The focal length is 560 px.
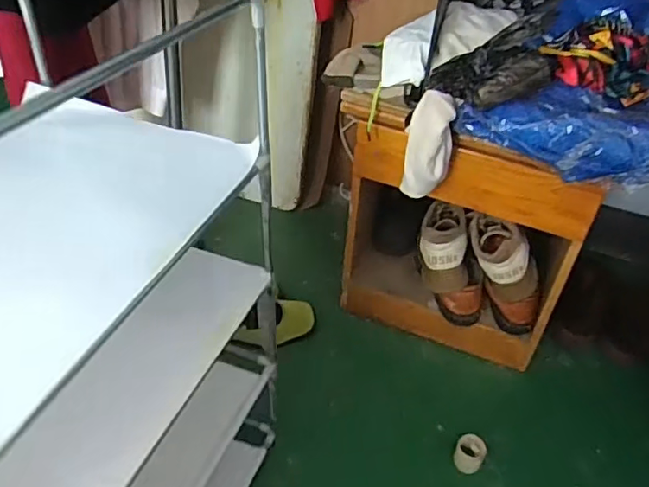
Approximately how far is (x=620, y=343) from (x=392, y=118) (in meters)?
0.778

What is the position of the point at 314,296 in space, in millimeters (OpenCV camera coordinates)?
(-20, 110, 1192)

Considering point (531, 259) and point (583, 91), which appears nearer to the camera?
point (583, 91)

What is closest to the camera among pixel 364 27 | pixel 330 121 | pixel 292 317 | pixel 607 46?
pixel 607 46

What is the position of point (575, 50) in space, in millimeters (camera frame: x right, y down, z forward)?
(341, -262, 726)

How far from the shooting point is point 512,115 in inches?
26.35

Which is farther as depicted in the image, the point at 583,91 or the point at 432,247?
the point at 432,247

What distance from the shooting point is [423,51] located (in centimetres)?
77.1

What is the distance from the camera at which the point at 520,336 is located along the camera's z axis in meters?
1.056

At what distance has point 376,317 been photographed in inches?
45.75

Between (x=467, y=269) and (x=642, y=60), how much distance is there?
488 millimetres

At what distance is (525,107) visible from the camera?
69.2 cm

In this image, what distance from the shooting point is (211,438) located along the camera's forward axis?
725 mm

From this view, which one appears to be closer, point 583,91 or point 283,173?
point 583,91

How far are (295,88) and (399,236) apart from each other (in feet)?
1.424

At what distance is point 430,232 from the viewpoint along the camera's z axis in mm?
1023

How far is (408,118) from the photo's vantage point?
0.779 m

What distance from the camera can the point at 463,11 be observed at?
77.5 centimetres

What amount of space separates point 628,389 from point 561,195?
1.991ft

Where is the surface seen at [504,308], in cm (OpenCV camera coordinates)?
(34.4, 12.4, 105.2)

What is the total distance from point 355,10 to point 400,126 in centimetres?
54.3

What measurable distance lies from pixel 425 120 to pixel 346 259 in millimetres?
418

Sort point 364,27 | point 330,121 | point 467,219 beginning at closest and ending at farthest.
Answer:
point 467,219, point 364,27, point 330,121
